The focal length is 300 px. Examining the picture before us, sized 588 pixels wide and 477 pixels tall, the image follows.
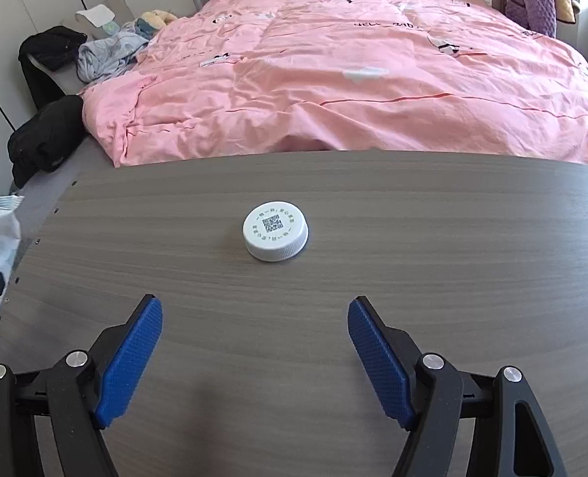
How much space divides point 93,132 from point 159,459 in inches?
25.40

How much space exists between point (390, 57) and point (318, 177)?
1.497 feet

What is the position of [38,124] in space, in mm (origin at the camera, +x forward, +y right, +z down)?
(533, -654, -292)

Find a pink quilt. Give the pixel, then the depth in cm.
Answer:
(354, 78), 44.4 cm

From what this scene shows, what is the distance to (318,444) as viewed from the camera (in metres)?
0.117

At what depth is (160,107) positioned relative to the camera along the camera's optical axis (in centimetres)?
56.2

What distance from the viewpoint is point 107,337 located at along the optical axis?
80 millimetres

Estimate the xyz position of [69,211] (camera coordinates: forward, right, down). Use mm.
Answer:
(246, -227, -25)

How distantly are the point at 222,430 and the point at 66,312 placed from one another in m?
0.148

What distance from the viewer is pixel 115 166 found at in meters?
0.497

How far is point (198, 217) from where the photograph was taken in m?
0.211

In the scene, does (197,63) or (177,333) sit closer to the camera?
(177,333)

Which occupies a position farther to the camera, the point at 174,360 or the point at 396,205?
the point at 396,205

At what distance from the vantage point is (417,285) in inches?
6.20

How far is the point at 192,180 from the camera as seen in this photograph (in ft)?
0.781

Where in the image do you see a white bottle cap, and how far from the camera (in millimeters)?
(276, 232), 178 millimeters

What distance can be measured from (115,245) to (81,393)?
7.02 inches

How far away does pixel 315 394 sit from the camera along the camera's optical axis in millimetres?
132

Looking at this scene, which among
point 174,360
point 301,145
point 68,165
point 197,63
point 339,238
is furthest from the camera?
point 197,63
